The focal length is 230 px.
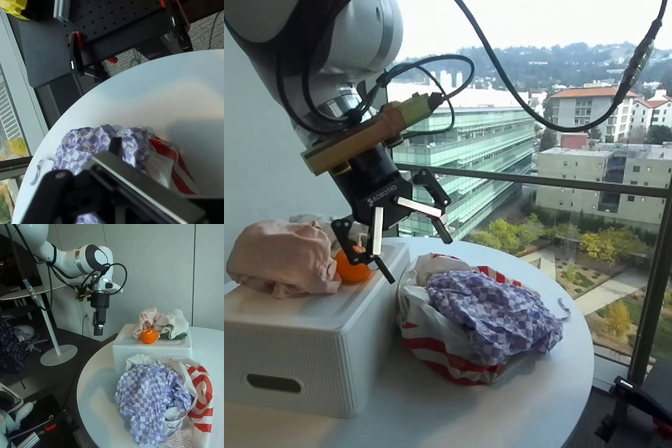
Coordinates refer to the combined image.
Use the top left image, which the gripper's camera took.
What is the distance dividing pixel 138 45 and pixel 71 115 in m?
0.232

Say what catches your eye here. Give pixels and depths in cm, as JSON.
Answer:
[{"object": "dark perforated bench", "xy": [127, 24], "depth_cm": 49.5}]

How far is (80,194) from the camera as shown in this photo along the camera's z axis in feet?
0.359

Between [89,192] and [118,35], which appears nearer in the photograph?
[89,192]

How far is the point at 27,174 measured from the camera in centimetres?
63.8

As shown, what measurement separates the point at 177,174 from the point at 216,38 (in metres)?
1.010

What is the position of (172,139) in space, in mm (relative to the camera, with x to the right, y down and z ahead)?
(121, 55, 447)

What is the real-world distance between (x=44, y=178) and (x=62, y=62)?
1.704ft

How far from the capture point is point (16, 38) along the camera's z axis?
183.4cm

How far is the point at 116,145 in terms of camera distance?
0.459 feet

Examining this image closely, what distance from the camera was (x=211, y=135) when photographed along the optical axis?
407 mm

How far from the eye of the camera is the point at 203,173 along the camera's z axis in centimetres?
41.4

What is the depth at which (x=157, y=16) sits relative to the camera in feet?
1.529

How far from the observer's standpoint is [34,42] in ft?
2.106

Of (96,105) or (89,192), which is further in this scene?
(96,105)

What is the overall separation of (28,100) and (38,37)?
1.156 metres

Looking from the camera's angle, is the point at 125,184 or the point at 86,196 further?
the point at 86,196

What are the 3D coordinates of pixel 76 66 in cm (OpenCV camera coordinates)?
(-7.5, -9.8, 51.0)
